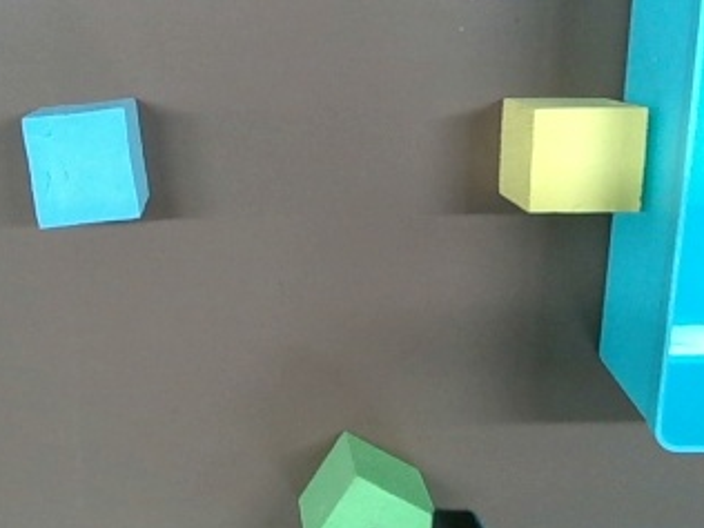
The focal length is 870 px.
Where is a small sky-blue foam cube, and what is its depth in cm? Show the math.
Pixel: (85, 145)
Edge pixels: (78, 106), (94, 220)
Size in the image = √((94 - 78)² + (220 - 106)²) = 115 px
Actual size ≈ 6.4 cm
Depth = focal length · actual size / size in the image = 870 · 6.4 / 115 = 48.4 cm
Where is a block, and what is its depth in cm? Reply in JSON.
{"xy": [366, 511], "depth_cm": 52.3}
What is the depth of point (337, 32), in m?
0.52
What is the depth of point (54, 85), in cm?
52.4
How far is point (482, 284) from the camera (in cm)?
55.4
